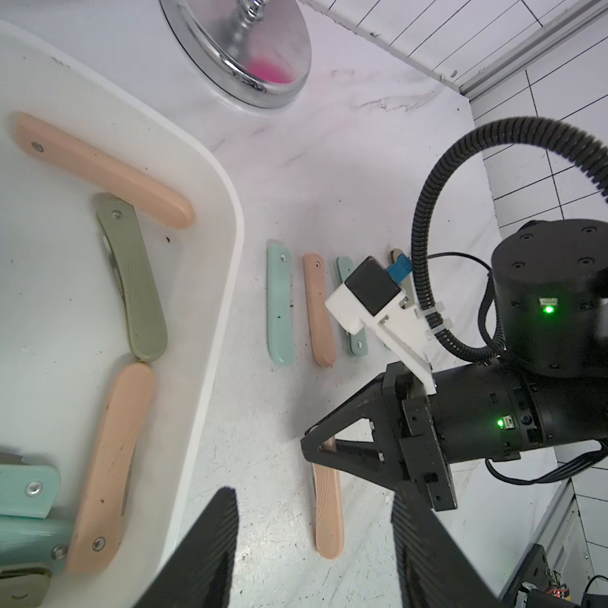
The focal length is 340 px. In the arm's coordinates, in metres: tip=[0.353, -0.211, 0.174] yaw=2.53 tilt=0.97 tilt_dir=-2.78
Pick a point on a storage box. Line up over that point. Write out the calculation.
Storage box: pixel (215, 174)
Spot straight below the gripper: (180, 461)
Error right in the image ≈ 0.004 m
Error up in the image ≈ 0.149 m
Image right, in the arm's axes = (cos(yaw), sin(yaw)) = (cos(2.53), sin(2.53)) = (-0.819, 0.574)
Image up, in the arm's axes = (-sin(yaw), cos(yaw)) = (-0.574, -0.819)
Move = error right × image right + error up × image up = 0.004 × (-0.819, 0.574) + 0.149 × (-0.574, -0.819) = (-0.089, -0.120) m
Target = tip + move = (0.353, -0.211) + (-0.089, -0.120) = (0.264, -0.331) m
Length of the move = √((-0.089)² + (-0.120)²) = 0.149 m
Lined up to begin with (within 0.02 m)? 0.149 ≥ 0.02, so no
